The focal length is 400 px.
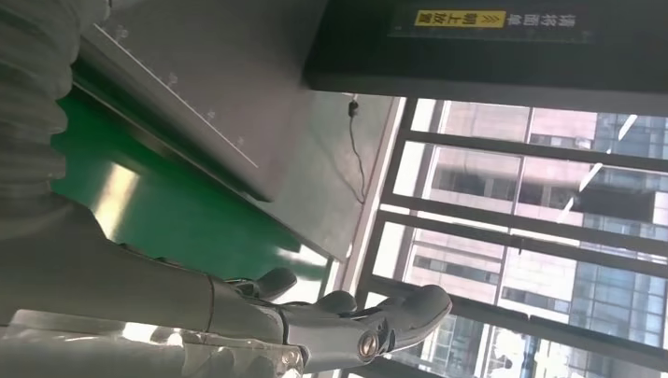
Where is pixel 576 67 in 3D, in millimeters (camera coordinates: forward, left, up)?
(346, -211, 106)

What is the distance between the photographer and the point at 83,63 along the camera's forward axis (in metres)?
0.230

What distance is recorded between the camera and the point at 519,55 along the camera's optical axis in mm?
366

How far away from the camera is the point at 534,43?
0.364 m

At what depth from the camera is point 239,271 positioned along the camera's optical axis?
47.4cm

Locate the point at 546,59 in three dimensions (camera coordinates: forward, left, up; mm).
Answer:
(357, -190, 116)

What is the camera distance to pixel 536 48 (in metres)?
0.362

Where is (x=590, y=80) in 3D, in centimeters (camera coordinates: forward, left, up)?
(33.9, -21.9, 9.3)

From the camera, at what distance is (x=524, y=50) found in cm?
36.5

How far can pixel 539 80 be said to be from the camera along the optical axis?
0.354 meters

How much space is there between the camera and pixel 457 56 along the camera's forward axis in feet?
1.266

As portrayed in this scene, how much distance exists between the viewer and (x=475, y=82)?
1.228 ft
